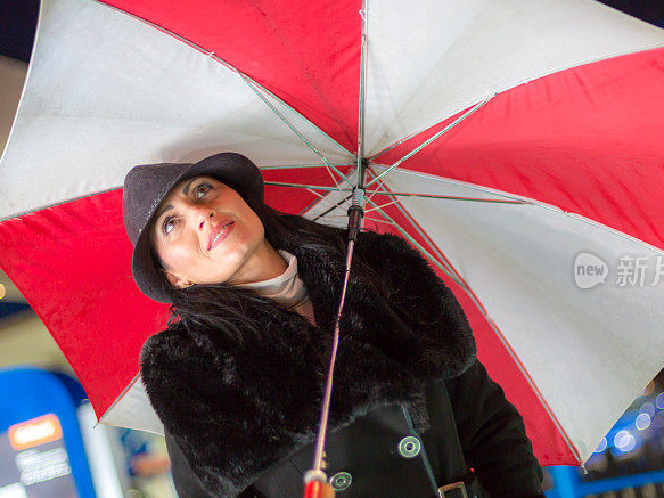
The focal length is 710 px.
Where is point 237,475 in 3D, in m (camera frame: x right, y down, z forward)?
(-0.20, 0.49, 1.54)

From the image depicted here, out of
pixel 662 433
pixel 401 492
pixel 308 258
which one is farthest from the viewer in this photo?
pixel 662 433

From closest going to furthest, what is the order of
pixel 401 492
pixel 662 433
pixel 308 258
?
1. pixel 401 492
2. pixel 308 258
3. pixel 662 433

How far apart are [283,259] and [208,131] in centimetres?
40

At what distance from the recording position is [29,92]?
5.99 ft

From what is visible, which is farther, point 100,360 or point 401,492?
point 100,360

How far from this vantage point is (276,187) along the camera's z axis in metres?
2.25

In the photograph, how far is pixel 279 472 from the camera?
163cm

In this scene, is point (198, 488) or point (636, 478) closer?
point (198, 488)

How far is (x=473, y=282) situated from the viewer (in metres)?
2.22

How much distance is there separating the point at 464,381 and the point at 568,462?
2.05 ft

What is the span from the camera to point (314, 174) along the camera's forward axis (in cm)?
220

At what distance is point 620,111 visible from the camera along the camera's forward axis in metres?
1.93

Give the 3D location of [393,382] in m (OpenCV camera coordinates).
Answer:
(0.14, 0.31, 1.64)

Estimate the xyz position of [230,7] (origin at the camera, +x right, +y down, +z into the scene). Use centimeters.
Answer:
(-24, -58, 176)

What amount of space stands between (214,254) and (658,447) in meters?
3.69

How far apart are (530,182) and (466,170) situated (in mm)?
184

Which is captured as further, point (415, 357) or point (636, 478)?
point (636, 478)

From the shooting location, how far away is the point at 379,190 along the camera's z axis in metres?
2.14

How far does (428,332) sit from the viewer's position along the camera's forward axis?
5.96ft

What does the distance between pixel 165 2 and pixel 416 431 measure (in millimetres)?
1186

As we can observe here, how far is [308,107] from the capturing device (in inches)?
75.9

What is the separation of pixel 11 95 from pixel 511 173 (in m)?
3.29
